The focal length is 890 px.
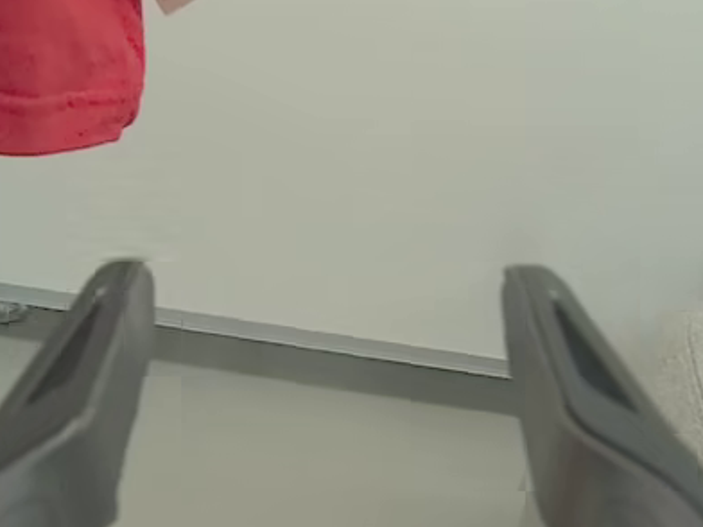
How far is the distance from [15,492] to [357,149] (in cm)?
64.0

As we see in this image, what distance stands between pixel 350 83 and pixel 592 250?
0.24m

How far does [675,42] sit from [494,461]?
0.39 m

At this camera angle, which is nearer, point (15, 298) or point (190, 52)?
point (190, 52)

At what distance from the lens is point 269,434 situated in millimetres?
795

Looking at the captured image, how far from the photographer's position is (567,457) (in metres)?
0.09

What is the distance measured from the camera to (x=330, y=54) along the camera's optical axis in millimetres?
664

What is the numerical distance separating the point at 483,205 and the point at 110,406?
647mm

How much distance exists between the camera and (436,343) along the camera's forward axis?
31.48 inches

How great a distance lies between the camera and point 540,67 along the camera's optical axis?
658 mm

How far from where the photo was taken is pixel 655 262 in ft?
2.42

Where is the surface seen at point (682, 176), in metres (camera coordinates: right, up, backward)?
(0.254, 0.067, -0.695)

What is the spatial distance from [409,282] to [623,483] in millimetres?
689

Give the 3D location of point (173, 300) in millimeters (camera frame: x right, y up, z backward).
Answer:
(-163, -34, -797)

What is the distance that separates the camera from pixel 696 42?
25.18 inches

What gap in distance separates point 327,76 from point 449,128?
103 mm

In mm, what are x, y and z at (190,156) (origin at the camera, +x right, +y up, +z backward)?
(-133, 88, -721)

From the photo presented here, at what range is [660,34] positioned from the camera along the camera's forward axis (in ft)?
2.10

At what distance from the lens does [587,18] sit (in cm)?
63.7
